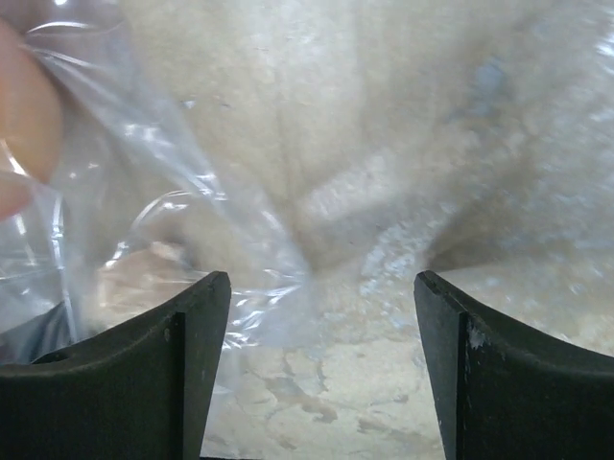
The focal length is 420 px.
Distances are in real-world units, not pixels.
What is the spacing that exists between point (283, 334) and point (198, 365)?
0.322ft

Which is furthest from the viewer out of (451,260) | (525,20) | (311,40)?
(451,260)

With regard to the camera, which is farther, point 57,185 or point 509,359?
point 57,185

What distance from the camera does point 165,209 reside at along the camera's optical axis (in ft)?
0.572

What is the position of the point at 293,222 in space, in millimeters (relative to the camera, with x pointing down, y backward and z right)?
(-3, -160, -5)

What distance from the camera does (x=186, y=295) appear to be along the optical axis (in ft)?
0.386

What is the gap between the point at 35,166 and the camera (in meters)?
0.143

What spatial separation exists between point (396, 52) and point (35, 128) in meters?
0.117

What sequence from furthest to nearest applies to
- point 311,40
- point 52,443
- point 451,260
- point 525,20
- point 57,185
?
point 57,185 → point 451,260 → point 311,40 → point 525,20 → point 52,443

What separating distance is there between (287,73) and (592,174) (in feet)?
0.303

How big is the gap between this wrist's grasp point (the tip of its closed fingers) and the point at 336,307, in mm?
37

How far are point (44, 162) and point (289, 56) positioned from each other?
3.62 inches

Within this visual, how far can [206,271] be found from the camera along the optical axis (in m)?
0.188

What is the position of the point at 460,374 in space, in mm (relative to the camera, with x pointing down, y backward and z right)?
(35, -97, 37)

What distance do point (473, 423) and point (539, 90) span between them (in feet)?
0.275

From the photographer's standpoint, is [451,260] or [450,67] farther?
[451,260]

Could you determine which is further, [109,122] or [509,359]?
[109,122]

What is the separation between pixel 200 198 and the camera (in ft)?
0.546

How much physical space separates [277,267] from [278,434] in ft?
0.529

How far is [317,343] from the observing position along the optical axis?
7.96 inches

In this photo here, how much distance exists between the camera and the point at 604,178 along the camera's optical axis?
0.111m

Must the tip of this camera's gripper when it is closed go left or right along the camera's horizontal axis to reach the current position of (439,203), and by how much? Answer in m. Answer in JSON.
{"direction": "right", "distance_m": 0.038}

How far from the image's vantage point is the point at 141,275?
191mm

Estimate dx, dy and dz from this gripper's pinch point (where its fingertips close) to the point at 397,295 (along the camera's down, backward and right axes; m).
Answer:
(0.009, -0.016, 0.031)

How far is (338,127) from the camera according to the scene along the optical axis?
130 mm

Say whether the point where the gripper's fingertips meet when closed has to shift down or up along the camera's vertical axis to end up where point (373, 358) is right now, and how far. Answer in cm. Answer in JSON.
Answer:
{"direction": "down", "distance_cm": 4.4}

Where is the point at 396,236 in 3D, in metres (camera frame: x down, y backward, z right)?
(0.002, -0.148, 0.032)
